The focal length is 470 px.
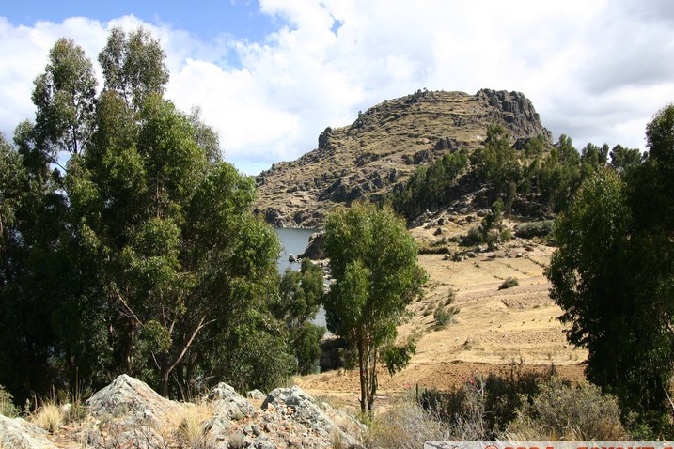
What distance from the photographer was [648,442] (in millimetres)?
6954

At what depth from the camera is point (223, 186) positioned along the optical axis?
482 inches

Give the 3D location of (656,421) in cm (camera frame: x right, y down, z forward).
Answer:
(810, 499, 1194)

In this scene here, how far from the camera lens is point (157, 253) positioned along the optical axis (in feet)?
37.1

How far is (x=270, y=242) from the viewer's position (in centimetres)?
1275

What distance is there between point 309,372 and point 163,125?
3097 cm

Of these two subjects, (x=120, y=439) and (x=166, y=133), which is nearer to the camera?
(x=120, y=439)

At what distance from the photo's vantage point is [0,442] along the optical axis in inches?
236

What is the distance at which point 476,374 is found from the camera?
18370 mm

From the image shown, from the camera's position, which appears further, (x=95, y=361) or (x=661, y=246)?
(x=95, y=361)

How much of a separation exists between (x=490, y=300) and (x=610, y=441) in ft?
113

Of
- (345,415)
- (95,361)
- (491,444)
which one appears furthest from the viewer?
(95,361)

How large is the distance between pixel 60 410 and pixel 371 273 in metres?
10.1

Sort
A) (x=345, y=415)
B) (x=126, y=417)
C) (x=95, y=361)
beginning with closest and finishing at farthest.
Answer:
(x=126, y=417) → (x=345, y=415) → (x=95, y=361)

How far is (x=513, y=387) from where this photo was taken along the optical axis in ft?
50.4

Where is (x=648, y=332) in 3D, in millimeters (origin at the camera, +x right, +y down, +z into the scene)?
(7997, 2768, 12098)

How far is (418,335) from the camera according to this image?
34.6m

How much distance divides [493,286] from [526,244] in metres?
24.4

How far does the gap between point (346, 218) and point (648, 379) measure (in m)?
10.1

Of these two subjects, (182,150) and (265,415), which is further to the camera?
(182,150)

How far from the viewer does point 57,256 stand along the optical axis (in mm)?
12921

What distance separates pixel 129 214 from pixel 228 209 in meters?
2.59

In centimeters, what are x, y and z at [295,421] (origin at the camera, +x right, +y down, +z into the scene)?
(-73, 345, 824)
